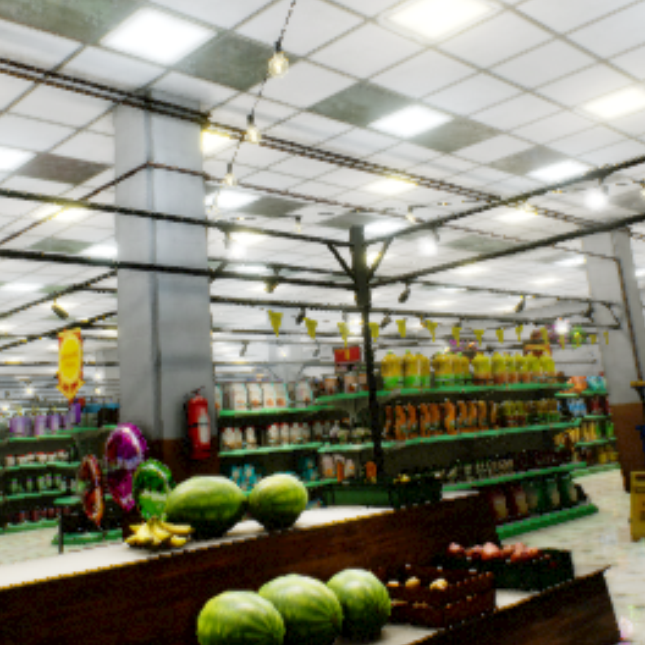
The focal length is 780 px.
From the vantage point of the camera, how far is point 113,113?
802cm

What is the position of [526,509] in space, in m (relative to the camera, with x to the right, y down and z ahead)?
(2.76, 2.46, 11.07)

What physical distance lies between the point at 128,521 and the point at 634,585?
4.53m

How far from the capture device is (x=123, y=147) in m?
7.85

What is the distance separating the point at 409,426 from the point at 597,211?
6.96m

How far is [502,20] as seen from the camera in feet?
22.6

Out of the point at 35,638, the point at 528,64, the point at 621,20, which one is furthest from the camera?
the point at 528,64

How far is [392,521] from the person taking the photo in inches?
218

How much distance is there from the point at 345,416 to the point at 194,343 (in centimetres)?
740

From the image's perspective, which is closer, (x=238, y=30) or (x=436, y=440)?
(x=238, y=30)

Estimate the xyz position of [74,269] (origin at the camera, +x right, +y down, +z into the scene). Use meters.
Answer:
(-4.93, -1.11, 15.38)

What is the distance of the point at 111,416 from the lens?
14.4 m

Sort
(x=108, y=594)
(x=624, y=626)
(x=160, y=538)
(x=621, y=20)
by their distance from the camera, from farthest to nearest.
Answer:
(x=621, y=20) → (x=624, y=626) → (x=160, y=538) → (x=108, y=594)

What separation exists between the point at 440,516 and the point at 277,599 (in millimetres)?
2150

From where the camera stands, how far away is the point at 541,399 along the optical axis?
12.0 meters

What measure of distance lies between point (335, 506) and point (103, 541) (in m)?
9.09

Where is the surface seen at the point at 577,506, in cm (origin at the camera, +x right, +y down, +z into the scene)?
(371, 260, 1189)

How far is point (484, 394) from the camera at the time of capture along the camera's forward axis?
36.1 feet

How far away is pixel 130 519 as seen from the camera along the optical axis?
7411 millimetres

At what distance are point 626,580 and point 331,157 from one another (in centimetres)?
587

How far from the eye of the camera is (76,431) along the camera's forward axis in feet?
46.2

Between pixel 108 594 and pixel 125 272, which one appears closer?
pixel 108 594

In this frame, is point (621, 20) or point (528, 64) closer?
point (621, 20)
